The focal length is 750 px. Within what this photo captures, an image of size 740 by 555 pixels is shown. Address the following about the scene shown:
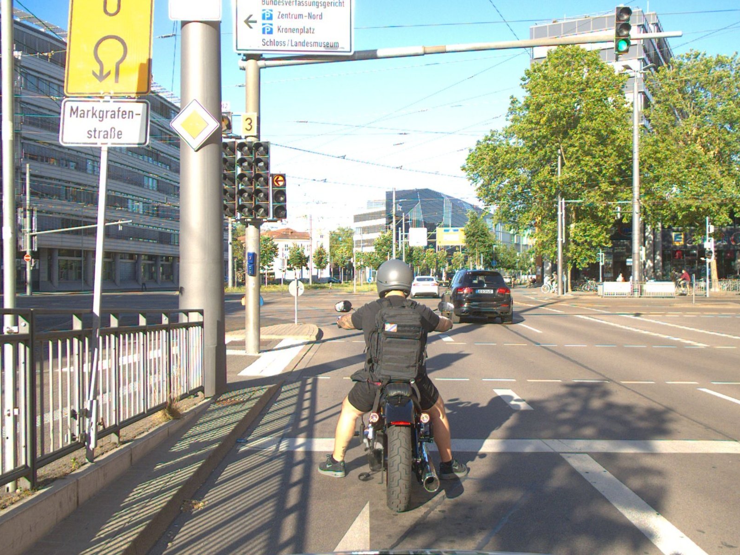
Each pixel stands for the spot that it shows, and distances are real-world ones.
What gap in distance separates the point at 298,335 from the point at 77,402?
1226 cm

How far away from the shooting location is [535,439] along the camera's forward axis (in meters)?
7.12

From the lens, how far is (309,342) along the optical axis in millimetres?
16345

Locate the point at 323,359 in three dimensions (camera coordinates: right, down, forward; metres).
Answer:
(-0.83, 1.39, 13.33)

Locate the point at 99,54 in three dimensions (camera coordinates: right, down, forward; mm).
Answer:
(-1933, -1520, 5379)

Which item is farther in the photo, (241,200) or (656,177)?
(656,177)

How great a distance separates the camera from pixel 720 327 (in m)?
22.6

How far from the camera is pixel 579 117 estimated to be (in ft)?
230

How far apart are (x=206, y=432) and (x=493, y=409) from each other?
3469mm

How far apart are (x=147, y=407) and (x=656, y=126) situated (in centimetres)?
6497

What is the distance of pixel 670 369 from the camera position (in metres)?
12.5

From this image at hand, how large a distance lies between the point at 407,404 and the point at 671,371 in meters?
8.82

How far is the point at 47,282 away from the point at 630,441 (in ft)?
258

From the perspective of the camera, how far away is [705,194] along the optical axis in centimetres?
5907

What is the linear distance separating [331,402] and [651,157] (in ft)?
195

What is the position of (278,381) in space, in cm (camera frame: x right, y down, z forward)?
(-126, 137, 1036)

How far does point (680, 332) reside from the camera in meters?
20.4

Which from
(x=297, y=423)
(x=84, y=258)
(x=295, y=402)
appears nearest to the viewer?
(x=297, y=423)

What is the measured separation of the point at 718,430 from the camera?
24.6 ft

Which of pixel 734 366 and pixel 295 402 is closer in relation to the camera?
pixel 295 402

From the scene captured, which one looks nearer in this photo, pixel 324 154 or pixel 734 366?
pixel 734 366

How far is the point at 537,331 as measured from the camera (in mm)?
20237

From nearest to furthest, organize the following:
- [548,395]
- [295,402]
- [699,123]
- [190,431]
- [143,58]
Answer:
[143,58]
[190,431]
[295,402]
[548,395]
[699,123]
